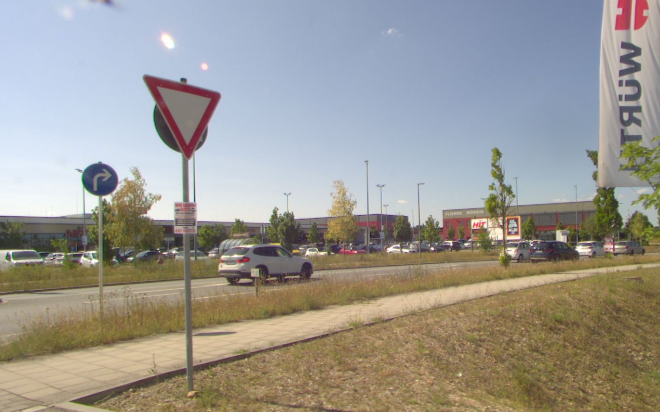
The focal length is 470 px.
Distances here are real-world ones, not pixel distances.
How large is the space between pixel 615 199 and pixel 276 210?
41883mm

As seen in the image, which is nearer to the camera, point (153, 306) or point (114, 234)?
point (153, 306)

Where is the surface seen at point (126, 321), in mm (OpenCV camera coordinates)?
(-3627, 1990, 8550)

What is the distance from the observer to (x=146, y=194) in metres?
30.8

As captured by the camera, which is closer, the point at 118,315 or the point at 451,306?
the point at 118,315

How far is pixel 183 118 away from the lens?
4.76m

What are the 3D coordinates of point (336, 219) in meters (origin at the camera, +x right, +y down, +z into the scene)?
(0.68, 1.21, 42.40)

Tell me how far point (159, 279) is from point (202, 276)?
7.51ft

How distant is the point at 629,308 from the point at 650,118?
5607 millimetres

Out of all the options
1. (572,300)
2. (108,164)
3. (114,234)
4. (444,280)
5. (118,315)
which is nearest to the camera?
(118,315)

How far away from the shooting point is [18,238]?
6275 cm

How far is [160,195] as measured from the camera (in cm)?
3083

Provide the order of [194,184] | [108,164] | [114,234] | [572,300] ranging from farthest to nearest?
[194,184] → [114,234] → [572,300] → [108,164]

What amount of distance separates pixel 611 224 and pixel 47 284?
3060 cm

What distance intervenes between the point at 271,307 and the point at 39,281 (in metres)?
15.2

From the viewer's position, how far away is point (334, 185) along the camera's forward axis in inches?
1682

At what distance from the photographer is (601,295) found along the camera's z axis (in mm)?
12026

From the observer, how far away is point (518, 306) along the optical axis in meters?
9.61

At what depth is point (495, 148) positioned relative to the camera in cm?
2135

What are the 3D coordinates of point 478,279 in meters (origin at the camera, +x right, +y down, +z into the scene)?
(5.46, 2.59, 16.95)

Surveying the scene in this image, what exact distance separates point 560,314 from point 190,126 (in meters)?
8.80

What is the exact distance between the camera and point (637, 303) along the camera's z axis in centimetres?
1295

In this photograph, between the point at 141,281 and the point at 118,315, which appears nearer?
the point at 118,315
